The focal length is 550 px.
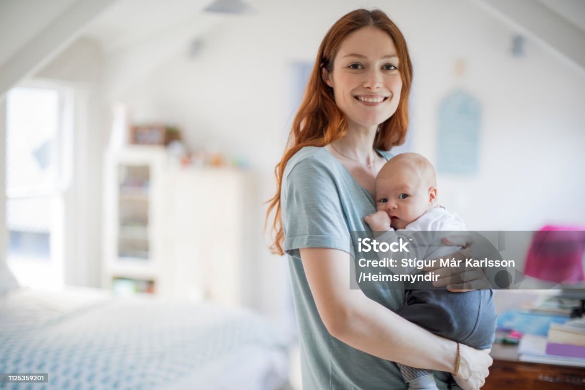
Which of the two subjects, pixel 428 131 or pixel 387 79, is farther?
pixel 428 131

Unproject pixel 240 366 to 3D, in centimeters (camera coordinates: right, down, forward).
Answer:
(-22, 71, 227)

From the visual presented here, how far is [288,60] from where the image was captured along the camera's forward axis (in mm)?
3795

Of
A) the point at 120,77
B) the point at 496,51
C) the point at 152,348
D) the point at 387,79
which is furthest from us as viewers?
the point at 120,77

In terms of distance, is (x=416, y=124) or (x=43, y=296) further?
(x=416, y=124)

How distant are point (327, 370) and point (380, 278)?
217 mm

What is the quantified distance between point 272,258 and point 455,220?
288 centimetres

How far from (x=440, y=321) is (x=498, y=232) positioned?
29cm

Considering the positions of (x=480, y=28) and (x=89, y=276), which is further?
(x=89, y=276)

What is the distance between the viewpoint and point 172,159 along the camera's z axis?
3.89 meters

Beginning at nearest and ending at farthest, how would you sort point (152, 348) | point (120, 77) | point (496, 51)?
point (152, 348)
point (496, 51)
point (120, 77)

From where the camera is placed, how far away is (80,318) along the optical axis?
2430 millimetres

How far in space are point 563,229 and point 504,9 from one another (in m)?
0.75

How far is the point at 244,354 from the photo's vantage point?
235cm

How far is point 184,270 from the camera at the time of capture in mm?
3842

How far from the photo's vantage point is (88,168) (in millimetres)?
3885

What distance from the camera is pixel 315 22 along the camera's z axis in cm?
358

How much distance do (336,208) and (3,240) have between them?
2154 millimetres

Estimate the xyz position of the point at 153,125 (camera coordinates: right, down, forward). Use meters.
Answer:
(-1.01, -0.51, 4.03)

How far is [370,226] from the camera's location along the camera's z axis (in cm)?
106

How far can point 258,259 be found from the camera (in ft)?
13.1

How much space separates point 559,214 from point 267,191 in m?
1.91

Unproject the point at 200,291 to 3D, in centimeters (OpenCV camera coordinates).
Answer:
(-63, 66, 379)
